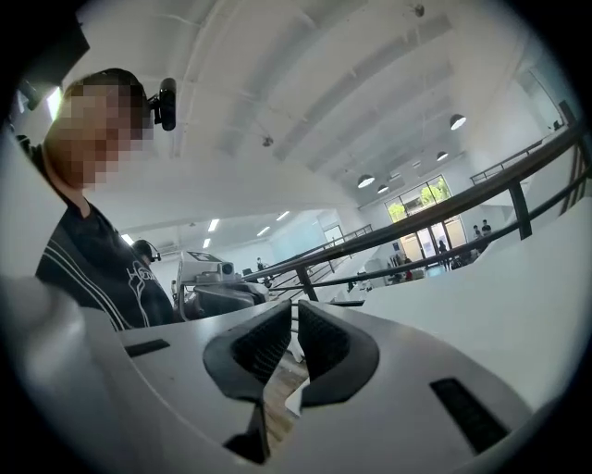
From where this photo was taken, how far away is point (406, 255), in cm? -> 664.6 cm
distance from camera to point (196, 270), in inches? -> 7.5 in
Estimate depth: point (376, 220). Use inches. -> 256.8 in
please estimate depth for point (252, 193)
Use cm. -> 316.2 cm
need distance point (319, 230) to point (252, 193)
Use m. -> 3.698 m
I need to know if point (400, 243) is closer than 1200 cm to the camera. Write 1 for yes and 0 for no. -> 1
